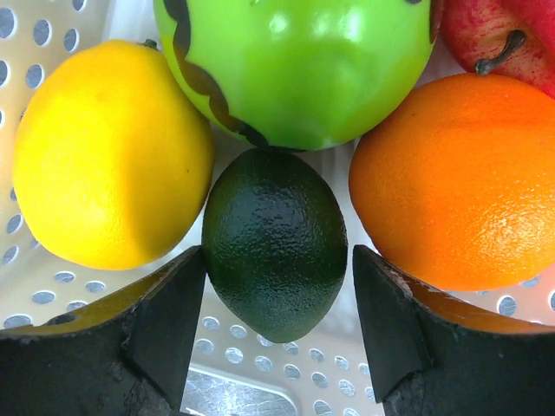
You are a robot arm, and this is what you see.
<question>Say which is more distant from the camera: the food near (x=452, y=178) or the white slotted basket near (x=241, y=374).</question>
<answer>the white slotted basket</answer>
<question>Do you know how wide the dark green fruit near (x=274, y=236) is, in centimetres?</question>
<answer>6.2 cm</answer>
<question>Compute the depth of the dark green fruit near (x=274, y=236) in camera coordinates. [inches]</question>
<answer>4.6 in</answer>
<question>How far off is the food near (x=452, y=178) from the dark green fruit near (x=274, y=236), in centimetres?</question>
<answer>5.9 cm</answer>
